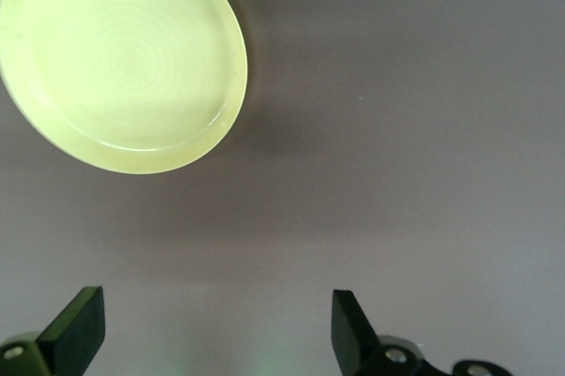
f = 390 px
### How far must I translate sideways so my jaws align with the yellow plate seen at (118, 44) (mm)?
87 mm to the left to line up with the yellow plate seen at (118, 44).

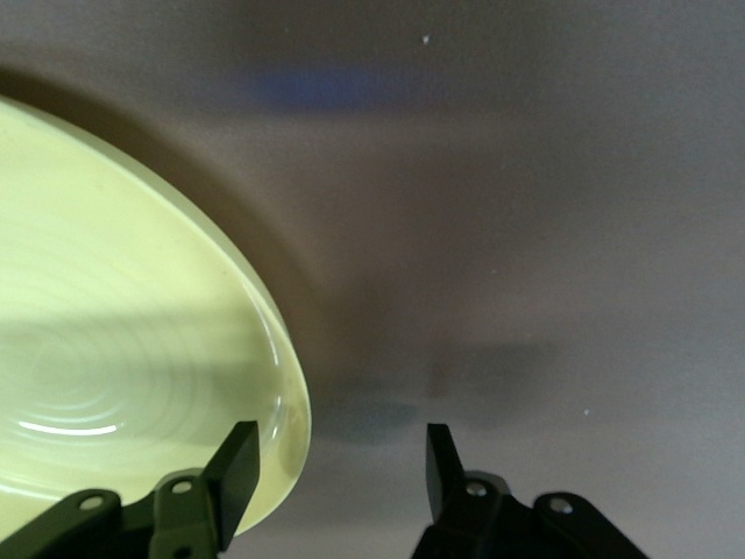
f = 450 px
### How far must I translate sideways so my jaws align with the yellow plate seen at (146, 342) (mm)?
63 mm to the left to line up with the yellow plate seen at (146, 342).

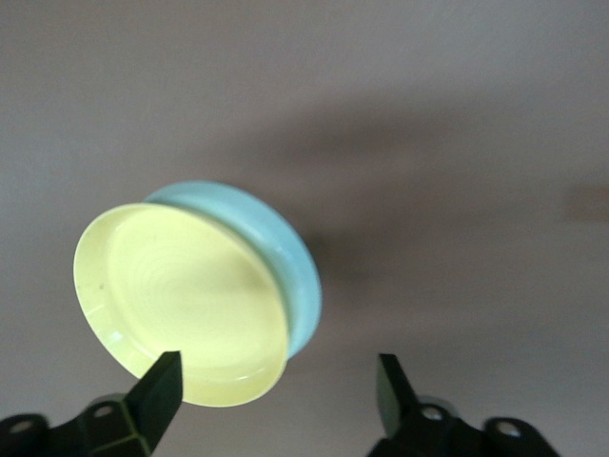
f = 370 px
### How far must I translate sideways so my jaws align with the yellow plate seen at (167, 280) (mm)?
88 mm to the left to line up with the yellow plate seen at (167, 280).

